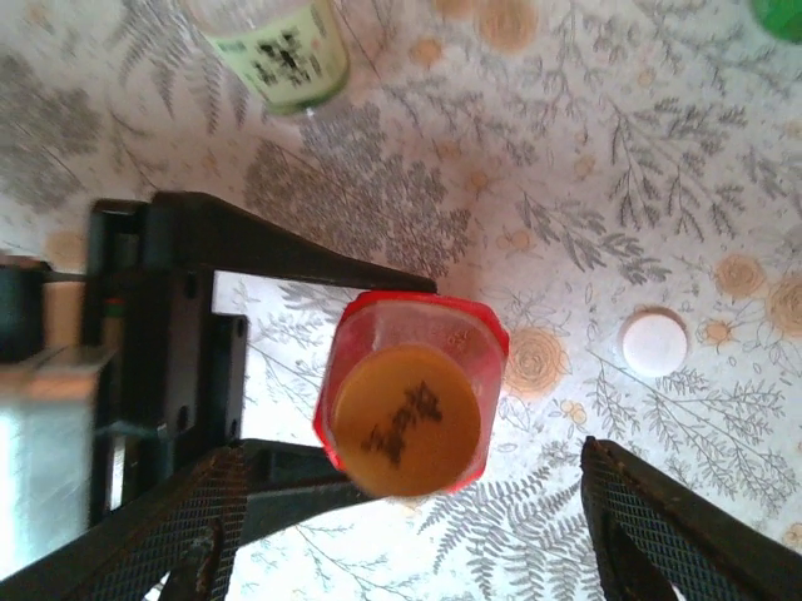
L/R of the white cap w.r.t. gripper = right
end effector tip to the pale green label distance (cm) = 21
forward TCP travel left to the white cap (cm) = 19
